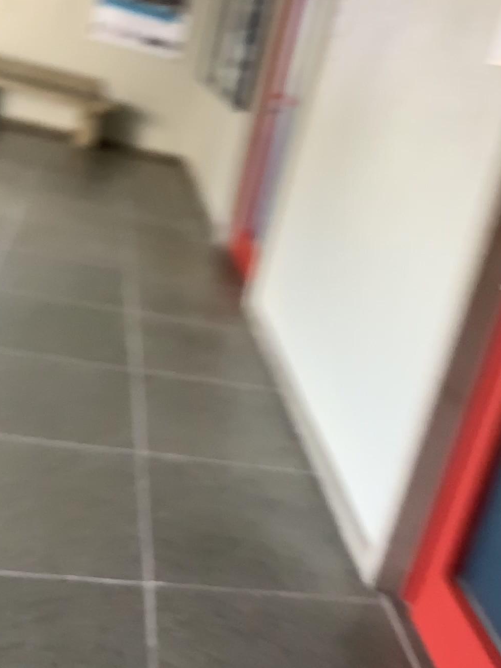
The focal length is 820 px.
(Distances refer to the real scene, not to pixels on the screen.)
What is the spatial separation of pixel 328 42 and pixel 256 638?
3066 mm

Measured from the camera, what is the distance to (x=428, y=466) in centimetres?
232

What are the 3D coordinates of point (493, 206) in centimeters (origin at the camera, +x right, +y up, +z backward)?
(62, 33, -208)

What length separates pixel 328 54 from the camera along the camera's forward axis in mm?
4080

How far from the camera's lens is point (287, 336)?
12.7ft

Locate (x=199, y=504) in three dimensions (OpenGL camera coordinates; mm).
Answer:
(-159, -532, -2612)

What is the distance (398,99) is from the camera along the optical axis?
9.78ft

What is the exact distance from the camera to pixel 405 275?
265cm

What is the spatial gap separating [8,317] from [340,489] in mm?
1679

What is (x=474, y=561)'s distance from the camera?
262 centimetres

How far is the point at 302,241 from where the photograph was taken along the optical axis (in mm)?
3964

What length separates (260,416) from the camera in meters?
3.31

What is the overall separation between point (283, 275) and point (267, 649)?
2366 millimetres

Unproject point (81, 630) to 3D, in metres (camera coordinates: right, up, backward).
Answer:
(-0.40, -0.70, -2.00)

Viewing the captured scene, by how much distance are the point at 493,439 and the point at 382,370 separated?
63 cm

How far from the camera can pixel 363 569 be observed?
2463mm

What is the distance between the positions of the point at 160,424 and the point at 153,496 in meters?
0.50
